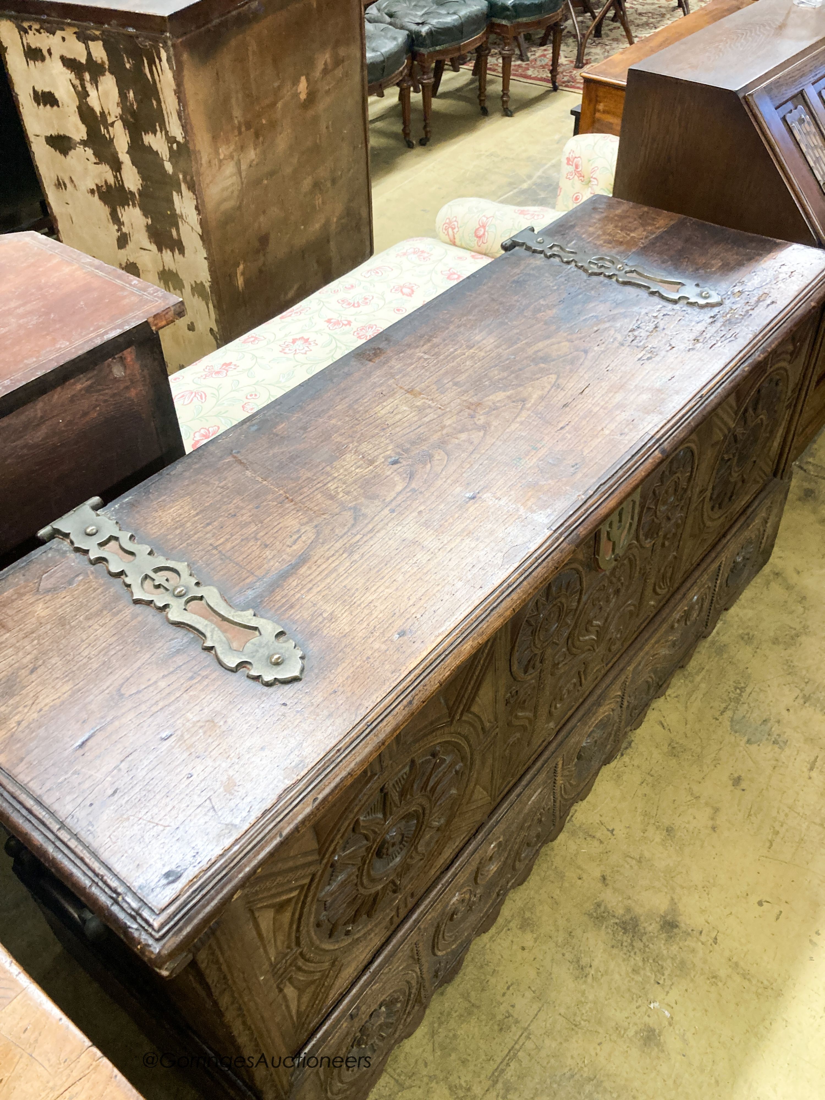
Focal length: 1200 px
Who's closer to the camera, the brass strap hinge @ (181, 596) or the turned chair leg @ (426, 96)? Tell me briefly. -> I'd say the brass strap hinge.
